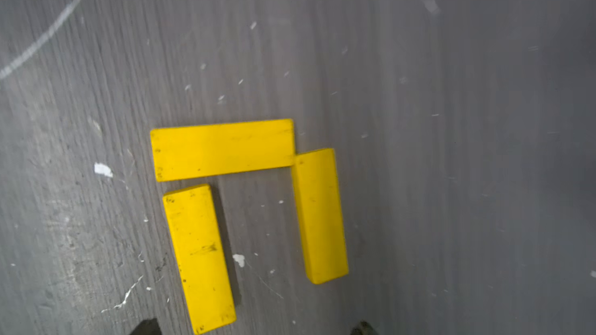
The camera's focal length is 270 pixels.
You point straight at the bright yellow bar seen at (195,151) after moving 4.2 cm to the left and 3.2 cm up.
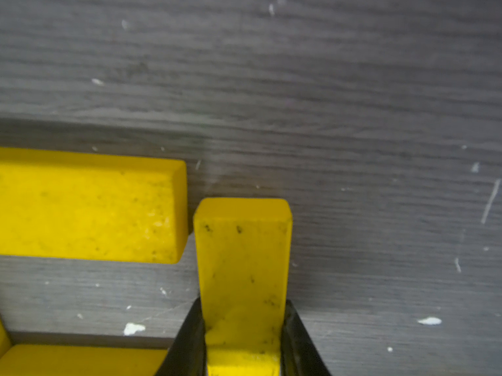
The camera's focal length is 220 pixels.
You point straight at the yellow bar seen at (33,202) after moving 6.3 cm to the left and 5.6 cm up.
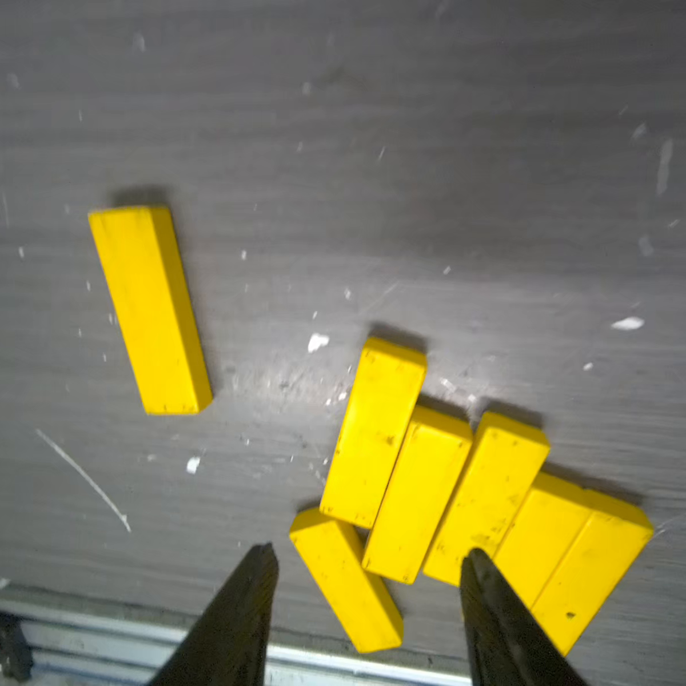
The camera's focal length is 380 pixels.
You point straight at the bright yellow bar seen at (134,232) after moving 11.0 cm to the left and 5.4 cm up.
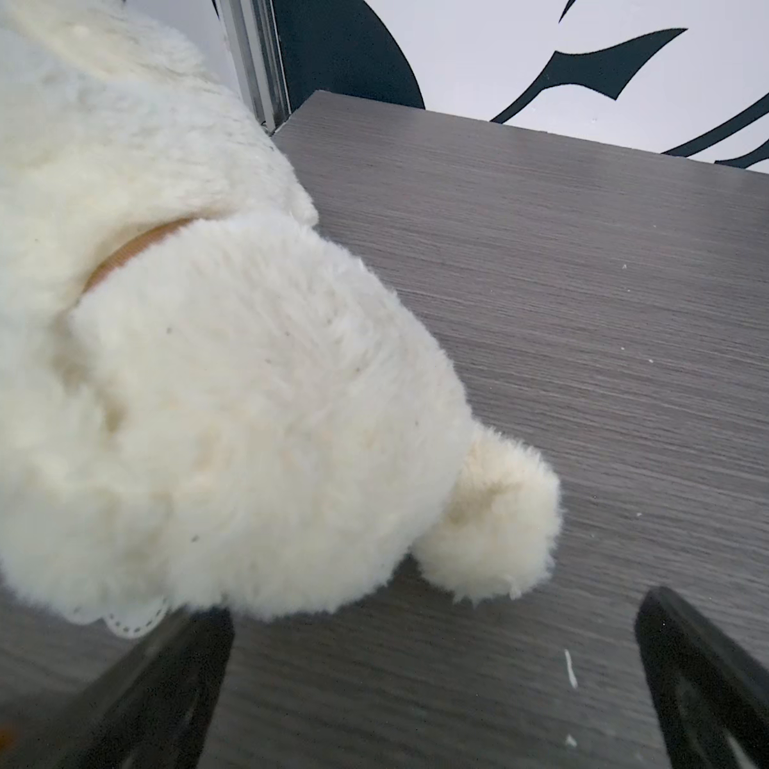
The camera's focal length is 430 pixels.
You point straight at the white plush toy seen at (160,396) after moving 5.1 cm to the left and 4.7 cm up.
